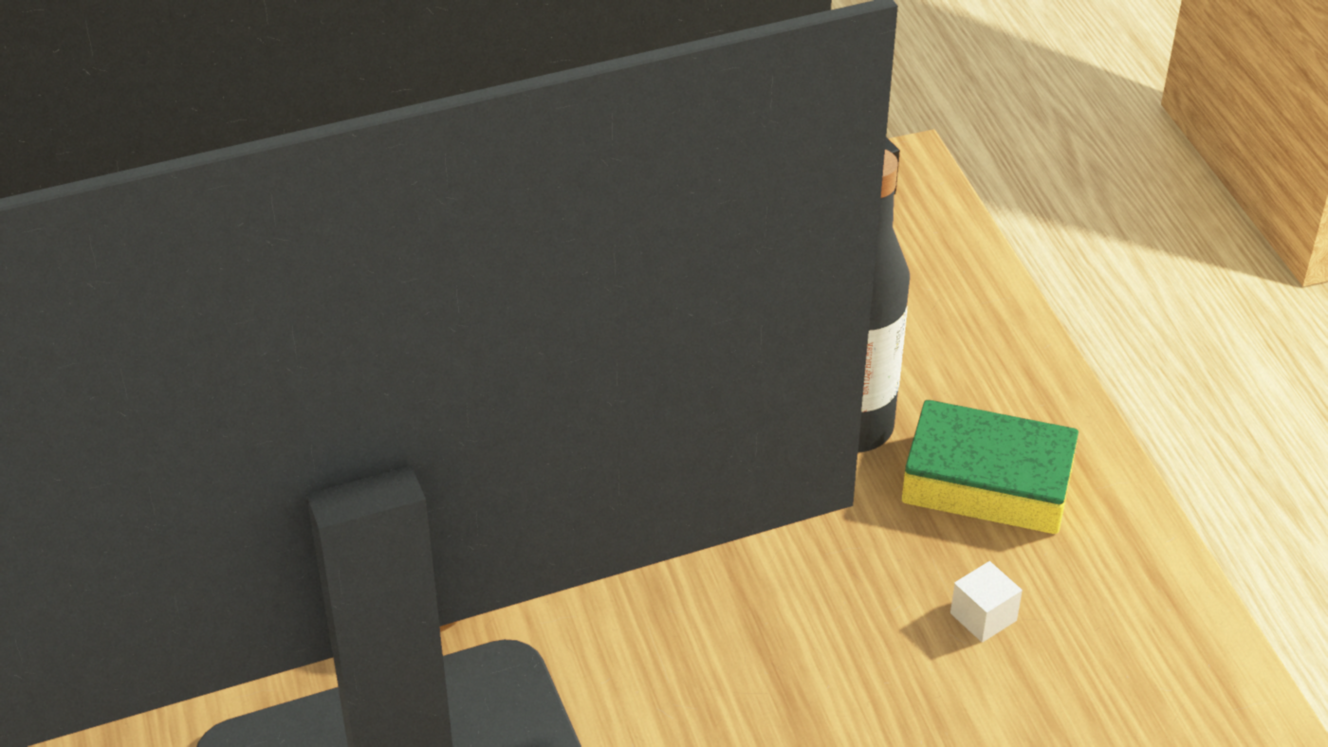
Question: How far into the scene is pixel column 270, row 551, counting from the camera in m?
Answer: 1.13 meters

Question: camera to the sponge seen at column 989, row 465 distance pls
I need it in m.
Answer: 1.46 meters

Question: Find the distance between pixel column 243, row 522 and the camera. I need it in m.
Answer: 1.11 meters

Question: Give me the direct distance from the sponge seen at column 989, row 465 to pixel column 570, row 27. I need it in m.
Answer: 0.65 meters

